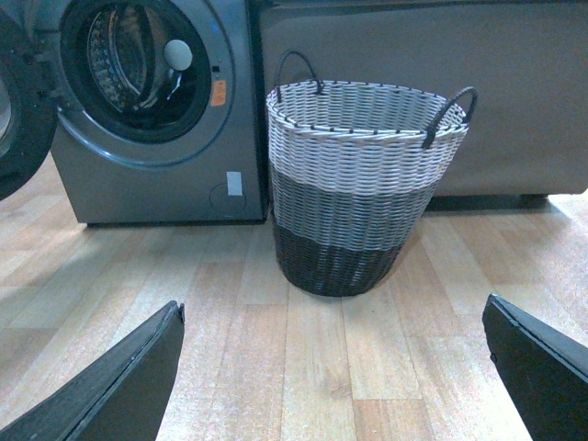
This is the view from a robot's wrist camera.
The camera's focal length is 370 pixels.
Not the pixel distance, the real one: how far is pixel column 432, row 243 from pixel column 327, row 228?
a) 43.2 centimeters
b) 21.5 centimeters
a) 43.2 centimeters
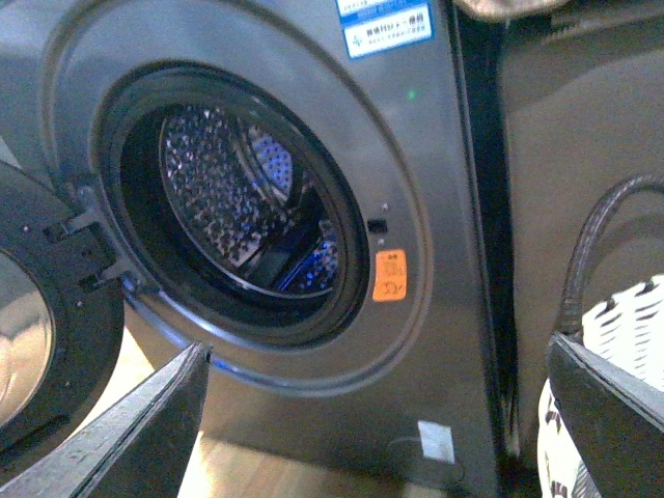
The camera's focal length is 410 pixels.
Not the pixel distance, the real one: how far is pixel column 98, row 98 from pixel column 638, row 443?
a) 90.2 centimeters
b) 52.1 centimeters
b) 52.1 centimeters
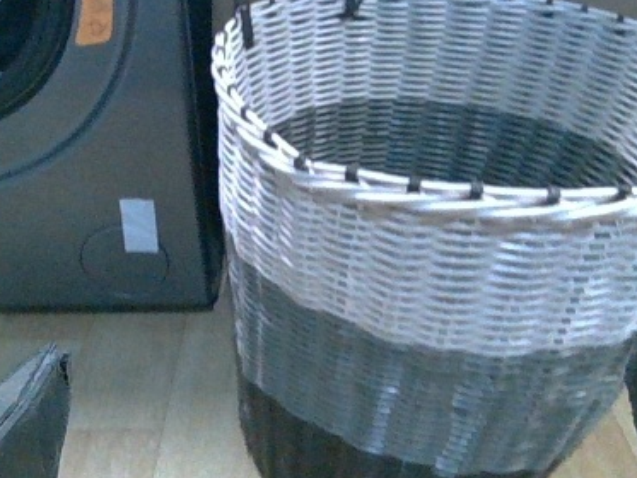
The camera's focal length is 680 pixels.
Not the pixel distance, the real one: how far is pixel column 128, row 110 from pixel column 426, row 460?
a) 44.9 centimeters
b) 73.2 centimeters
a) 44.9 centimeters
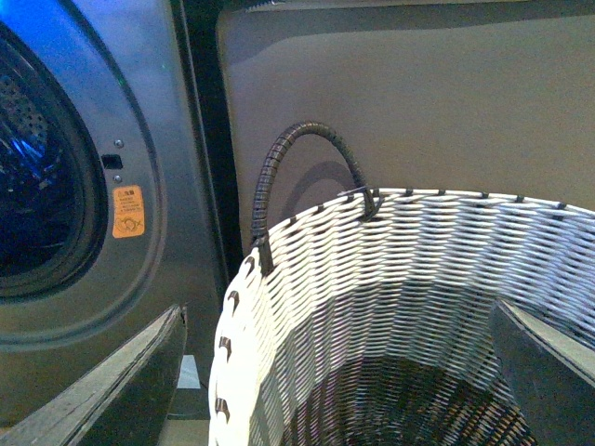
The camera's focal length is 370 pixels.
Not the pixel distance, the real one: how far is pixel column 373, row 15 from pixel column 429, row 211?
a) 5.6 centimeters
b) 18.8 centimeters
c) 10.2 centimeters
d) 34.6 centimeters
b) 18.8 centimeters
